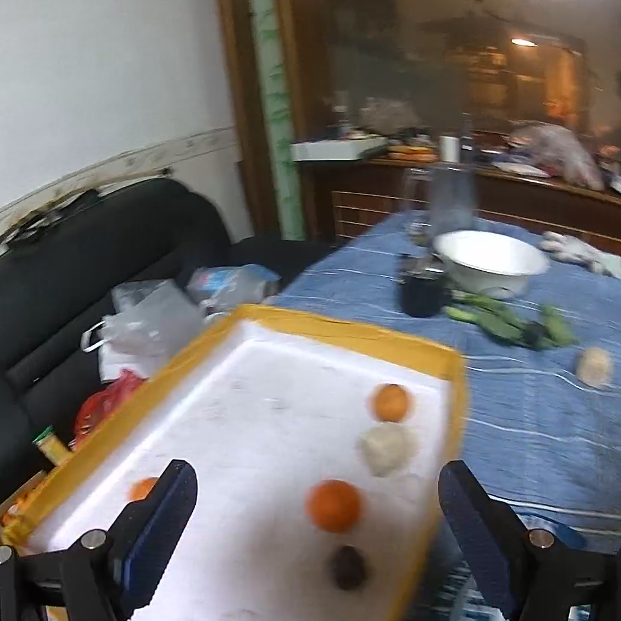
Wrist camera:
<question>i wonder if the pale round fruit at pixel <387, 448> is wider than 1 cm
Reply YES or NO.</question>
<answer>YES</answer>
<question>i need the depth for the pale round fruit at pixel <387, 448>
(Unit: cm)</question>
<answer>21.6 cm</answer>
